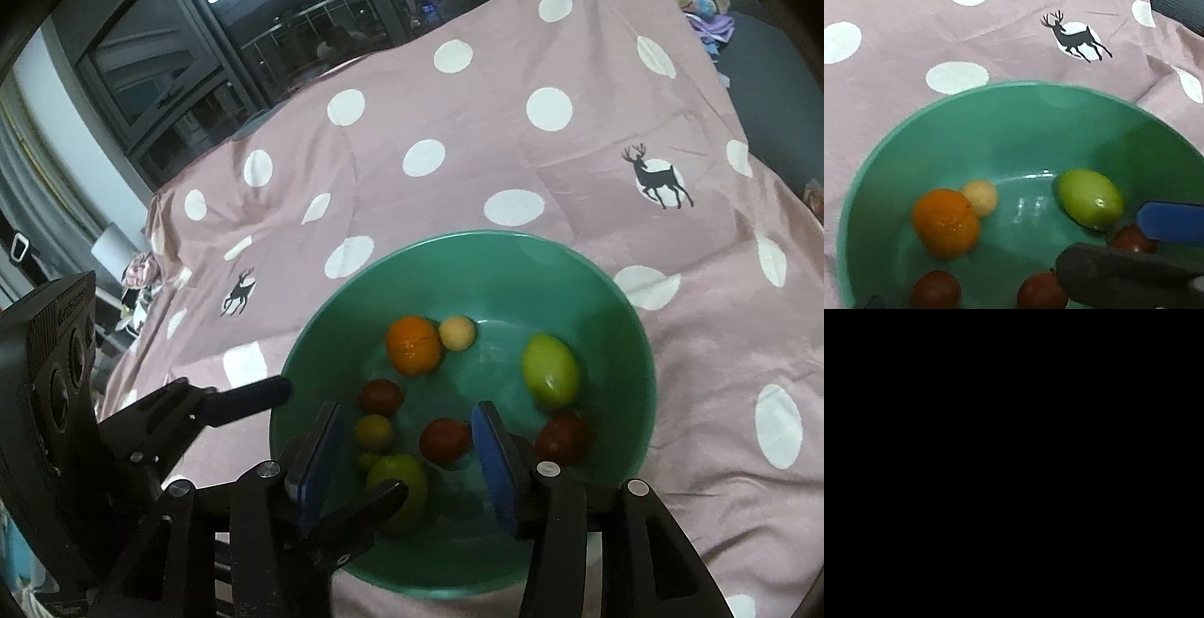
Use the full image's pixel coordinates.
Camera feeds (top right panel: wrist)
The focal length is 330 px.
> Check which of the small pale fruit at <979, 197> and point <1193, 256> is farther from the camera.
the small pale fruit at <979, 197>
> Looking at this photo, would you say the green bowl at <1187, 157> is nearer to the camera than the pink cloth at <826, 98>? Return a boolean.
true
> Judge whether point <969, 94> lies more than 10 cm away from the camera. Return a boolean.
true
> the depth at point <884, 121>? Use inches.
11.8 in
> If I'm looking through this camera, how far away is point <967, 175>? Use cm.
22.7 cm
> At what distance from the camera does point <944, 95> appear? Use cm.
33.3 cm
